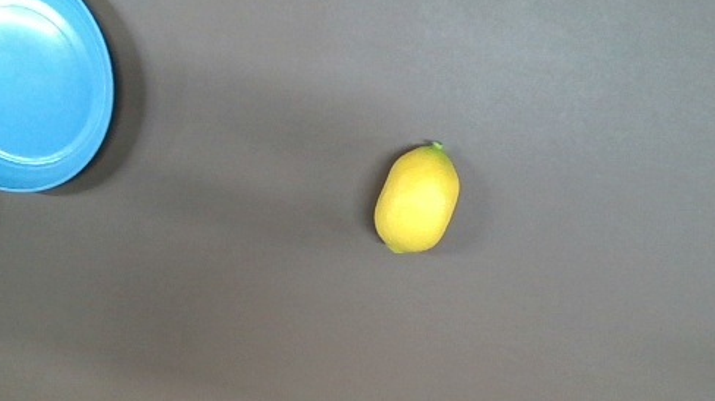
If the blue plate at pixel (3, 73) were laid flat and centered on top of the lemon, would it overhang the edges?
yes
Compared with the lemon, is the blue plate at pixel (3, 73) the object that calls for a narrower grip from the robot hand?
no
